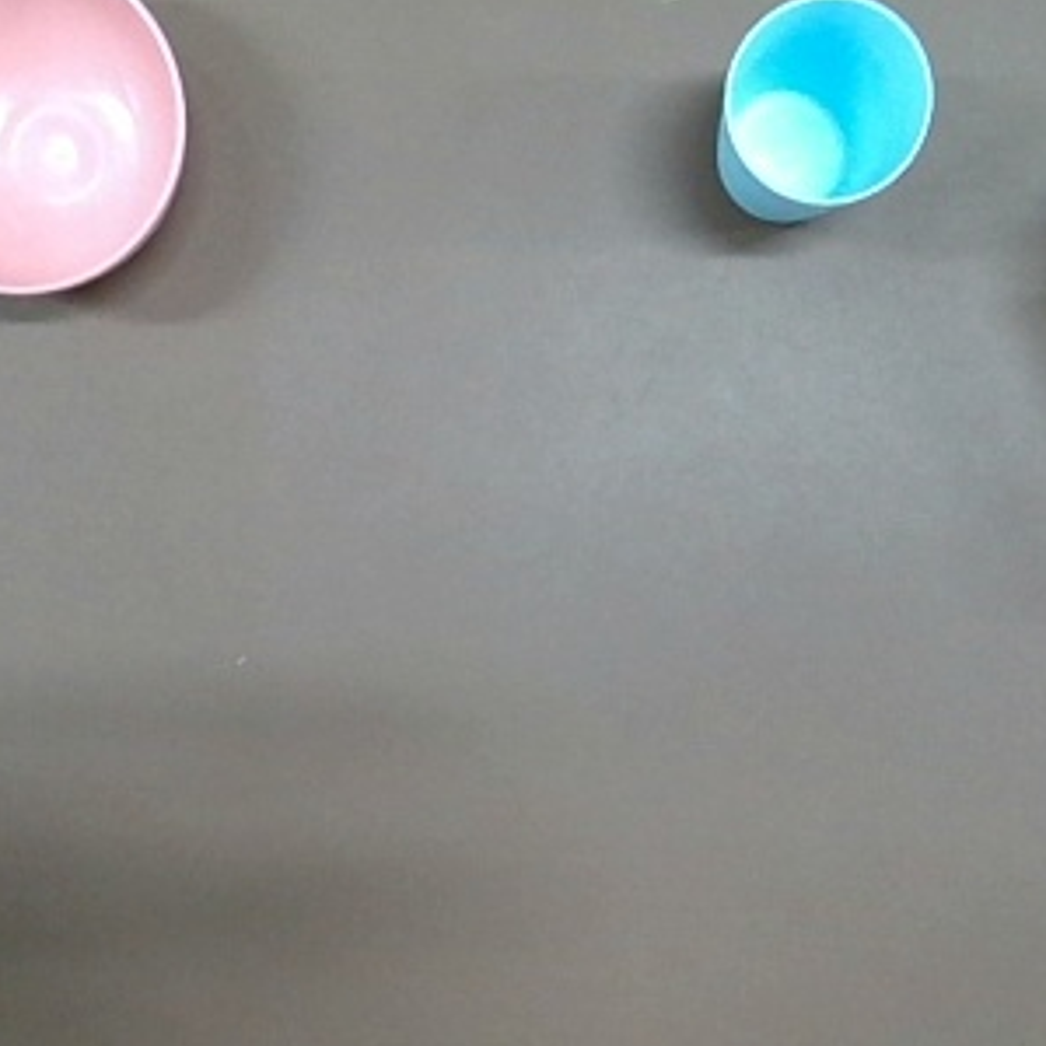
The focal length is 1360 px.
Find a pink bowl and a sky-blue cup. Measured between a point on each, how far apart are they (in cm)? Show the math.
Pink bowl: pixel (19, 92), depth: about 57.5 cm
Sky-blue cup: pixel (827, 96), depth: about 56.6 cm
Difference across the image: about 34.3 cm
Depth difference = 57.5 - 56.6 = 0.9 cm
Distance = sqrt(difference across the image^2 + depth difference^2) = sqrt(34.3^2 + 0.9^2) = 34.3 cm
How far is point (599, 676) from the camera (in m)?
0.609
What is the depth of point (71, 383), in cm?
59.8
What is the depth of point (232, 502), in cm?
60.3
